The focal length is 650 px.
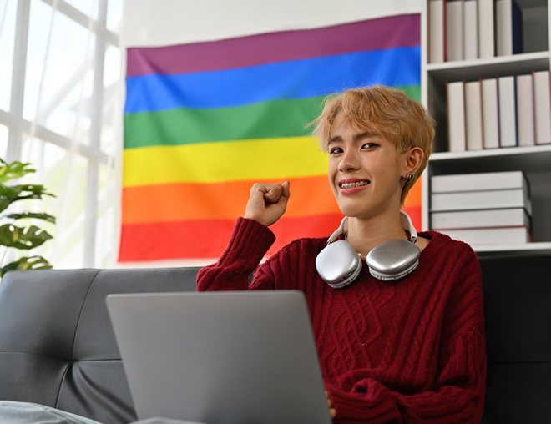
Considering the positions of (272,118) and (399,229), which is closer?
(399,229)

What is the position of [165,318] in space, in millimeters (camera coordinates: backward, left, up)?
(-916, 155, -150)

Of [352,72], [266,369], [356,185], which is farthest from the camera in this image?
[352,72]

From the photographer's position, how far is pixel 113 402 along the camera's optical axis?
5.03ft

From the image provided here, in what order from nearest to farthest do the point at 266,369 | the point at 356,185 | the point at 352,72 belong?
the point at 266,369, the point at 356,185, the point at 352,72

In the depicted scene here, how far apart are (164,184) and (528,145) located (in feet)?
5.04

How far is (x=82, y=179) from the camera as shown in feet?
9.46

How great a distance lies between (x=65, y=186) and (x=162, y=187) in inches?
16.2

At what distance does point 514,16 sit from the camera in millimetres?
2236

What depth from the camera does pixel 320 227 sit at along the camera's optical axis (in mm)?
2633

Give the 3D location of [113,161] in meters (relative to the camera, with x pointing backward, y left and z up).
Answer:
(-3.03, 0.76, 0.24)

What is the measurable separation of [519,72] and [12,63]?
1.90m

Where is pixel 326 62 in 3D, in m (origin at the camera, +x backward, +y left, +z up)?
(-2.77, -0.22, 0.64)

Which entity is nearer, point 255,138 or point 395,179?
point 395,179

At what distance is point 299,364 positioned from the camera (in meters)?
0.84

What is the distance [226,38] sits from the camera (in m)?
2.97

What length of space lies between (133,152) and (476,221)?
1.60m

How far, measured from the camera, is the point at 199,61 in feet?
9.80

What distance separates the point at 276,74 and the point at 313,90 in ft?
0.62

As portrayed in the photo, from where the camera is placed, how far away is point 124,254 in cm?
288

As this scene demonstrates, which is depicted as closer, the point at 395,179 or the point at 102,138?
the point at 395,179

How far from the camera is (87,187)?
2.91m

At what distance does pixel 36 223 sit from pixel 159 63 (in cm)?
94
